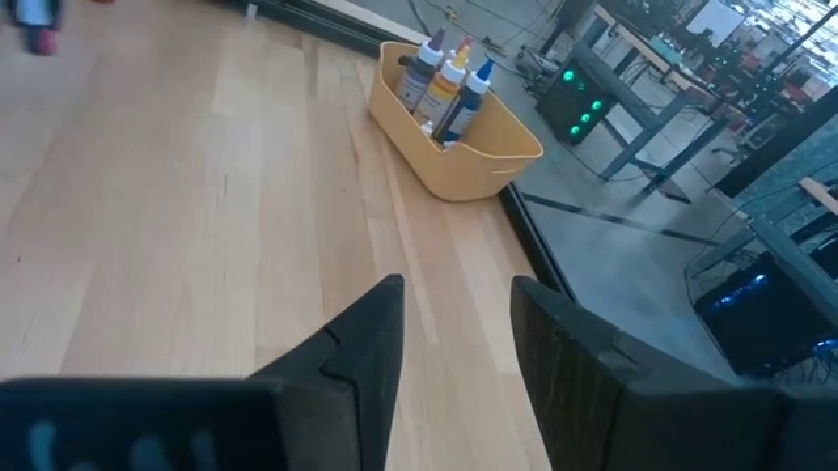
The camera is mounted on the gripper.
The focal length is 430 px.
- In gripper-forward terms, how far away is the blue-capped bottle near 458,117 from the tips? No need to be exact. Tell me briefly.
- To be level with the blue-capped bottle near 458,117, the gripper must still advance 44 cm.
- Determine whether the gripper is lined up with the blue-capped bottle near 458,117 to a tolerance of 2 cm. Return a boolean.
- false
